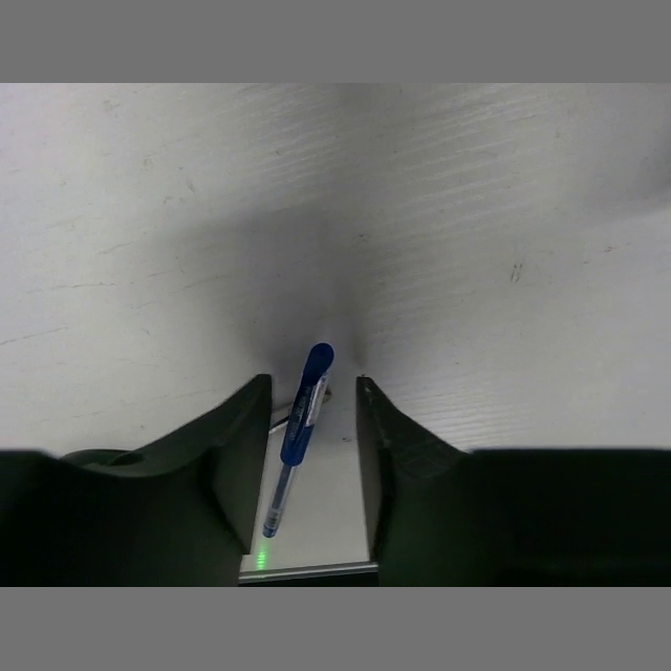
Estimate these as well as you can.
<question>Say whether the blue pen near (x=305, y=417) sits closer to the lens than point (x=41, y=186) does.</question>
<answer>no</answer>
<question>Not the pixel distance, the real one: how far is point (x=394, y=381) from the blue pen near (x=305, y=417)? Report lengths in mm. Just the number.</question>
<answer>36</answer>
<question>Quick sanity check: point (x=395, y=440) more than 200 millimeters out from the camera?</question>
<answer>no</answer>
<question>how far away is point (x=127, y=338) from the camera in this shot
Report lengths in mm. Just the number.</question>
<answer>145</answer>
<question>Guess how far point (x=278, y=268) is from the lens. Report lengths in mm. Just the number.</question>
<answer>125</answer>
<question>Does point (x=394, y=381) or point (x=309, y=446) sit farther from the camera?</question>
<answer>point (x=309, y=446)</answer>
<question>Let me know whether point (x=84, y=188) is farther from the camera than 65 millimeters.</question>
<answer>yes</answer>
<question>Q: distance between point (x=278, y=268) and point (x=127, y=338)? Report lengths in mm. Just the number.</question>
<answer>63</answer>
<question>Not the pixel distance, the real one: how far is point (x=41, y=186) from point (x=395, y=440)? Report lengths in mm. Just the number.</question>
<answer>113</answer>
